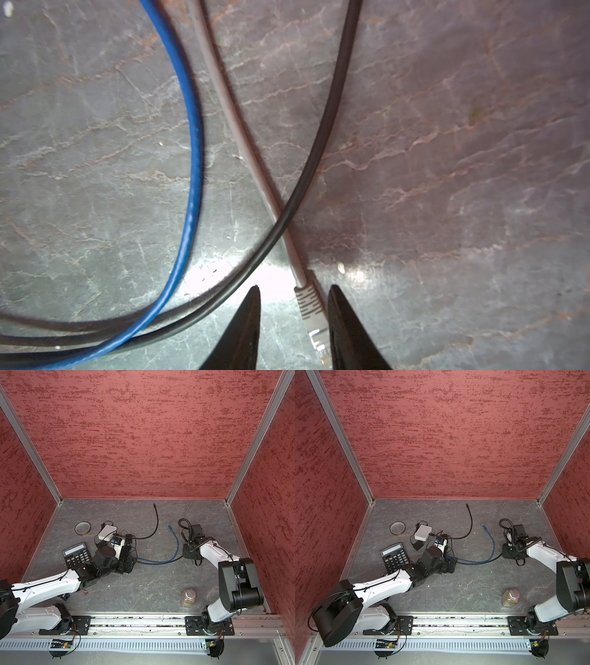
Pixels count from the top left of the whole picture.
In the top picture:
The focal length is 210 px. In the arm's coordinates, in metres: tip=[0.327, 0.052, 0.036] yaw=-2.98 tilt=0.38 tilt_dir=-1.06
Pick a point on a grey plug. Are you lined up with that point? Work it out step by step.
Grey plug: at (311, 312)
Spot straight below the gripper: (295, 269)
Error right in the image ≈ 0.009 m
Error up in the image ≈ -0.024 m
Image right, in the arm's axes = (cos(yaw), sin(yaw)) = (cos(-2.98), sin(-2.98)) = (-0.987, -0.161)
Image up, in the arm's axes = (-sin(yaw), cos(yaw)) = (0.161, -0.987)
Move = error right * image right + error up * image up = 0.009 * (-0.987, -0.161) + (-0.024) * (0.161, -0.987) = (-0.013, 0.022) m
New position = tip + move = (0.327, 0.052) + (-0.013, 0.022) = (0.314, 0.074) m
Length of the move = sqrt((-0.013)^2 + 0.022^2) = 0.026 m
Lined up (within 0.02 m)? 0.026 >= 0.02, so no
